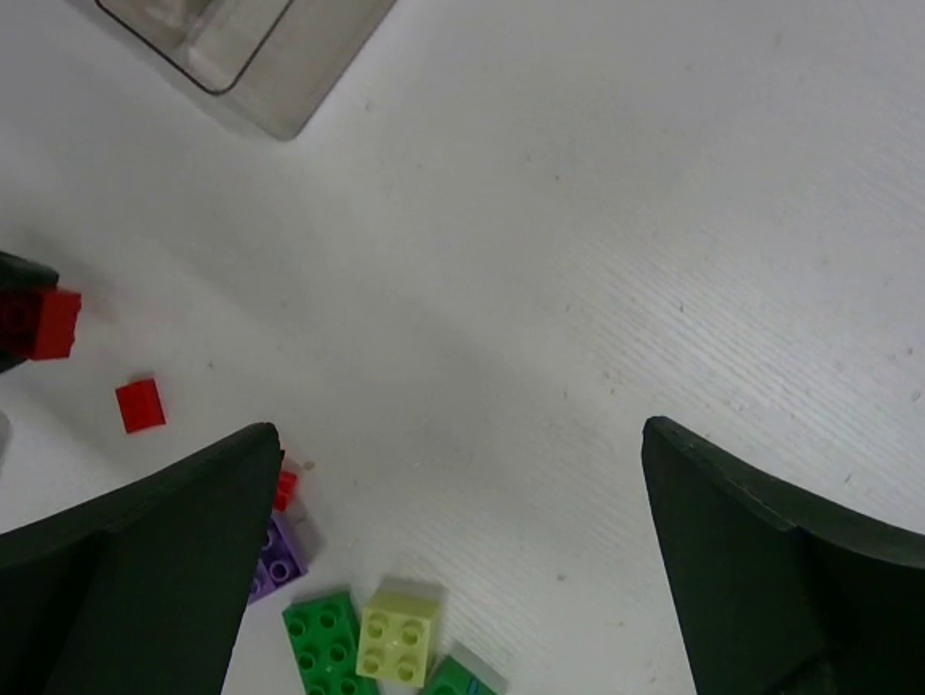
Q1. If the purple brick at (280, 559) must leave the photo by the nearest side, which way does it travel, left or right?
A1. left

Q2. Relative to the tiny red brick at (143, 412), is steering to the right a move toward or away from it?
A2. away from

